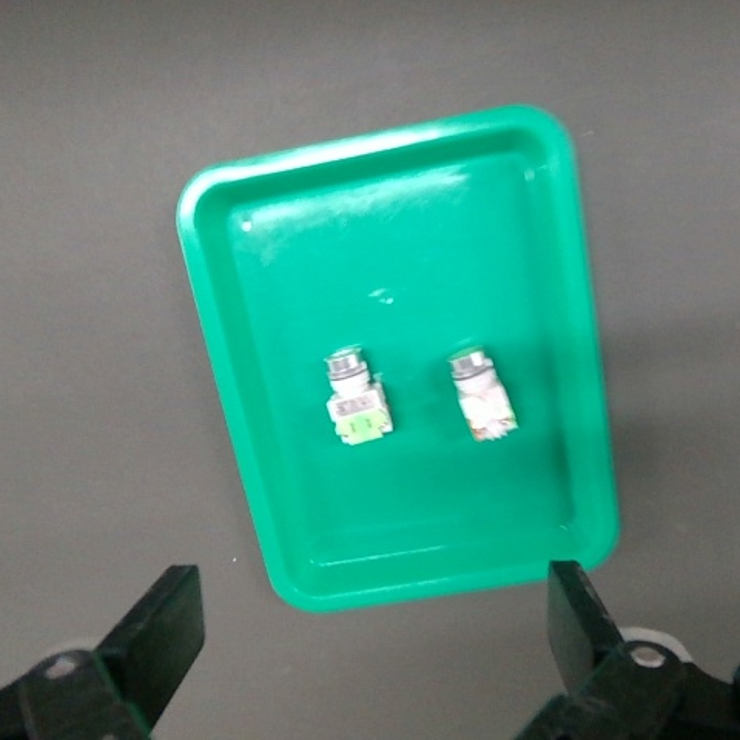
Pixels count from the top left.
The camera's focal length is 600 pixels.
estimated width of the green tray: 26 centimeters.
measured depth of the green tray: 42 centimeters.
